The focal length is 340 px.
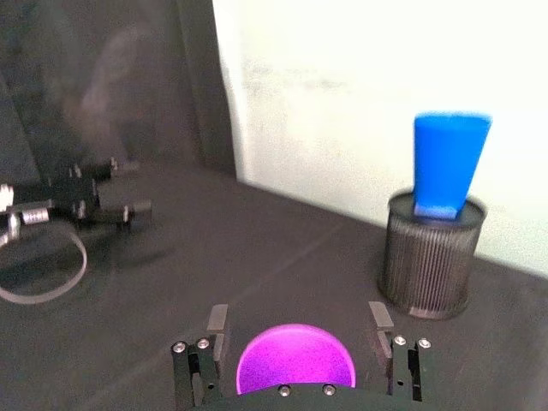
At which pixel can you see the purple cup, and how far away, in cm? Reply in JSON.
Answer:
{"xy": [296, 358], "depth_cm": 20.3}

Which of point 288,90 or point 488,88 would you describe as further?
point 288,90

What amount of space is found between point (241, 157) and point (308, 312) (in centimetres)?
82.4

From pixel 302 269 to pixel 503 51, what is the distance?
468mm

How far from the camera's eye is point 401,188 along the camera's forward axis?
73.1cm

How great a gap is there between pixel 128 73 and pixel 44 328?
0.631 metres

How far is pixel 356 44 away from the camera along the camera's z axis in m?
0.693

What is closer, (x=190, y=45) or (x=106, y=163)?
(x=106, y=163)

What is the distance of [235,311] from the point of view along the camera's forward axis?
34.0 centimetres

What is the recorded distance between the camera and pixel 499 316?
1.019 ft

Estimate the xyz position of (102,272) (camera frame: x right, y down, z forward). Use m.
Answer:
(-0.210, 0.082, 0.412)

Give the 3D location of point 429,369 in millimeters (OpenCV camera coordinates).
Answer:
(59, 62, 127)

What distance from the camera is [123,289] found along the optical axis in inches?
14.96

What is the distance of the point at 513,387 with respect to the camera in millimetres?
247

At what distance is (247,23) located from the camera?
89.3 cm

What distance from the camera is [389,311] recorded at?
1.075 ft

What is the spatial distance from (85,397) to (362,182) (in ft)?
2.229

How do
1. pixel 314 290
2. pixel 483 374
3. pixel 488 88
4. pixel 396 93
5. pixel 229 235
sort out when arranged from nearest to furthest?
pixel 483 374
pixel 314 290
pixel 229 235
pixel 488 88
pixel 396 93
